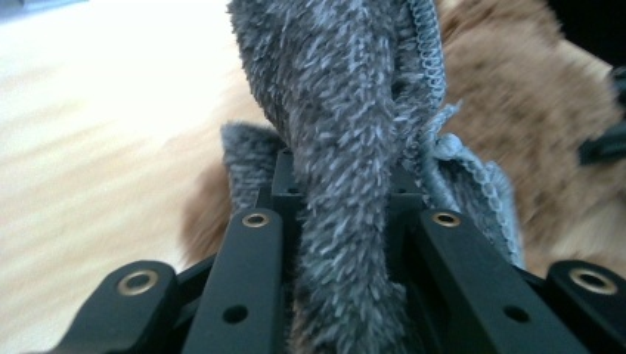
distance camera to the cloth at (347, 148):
8 cm.
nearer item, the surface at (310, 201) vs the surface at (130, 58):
The surface at (310, 201).
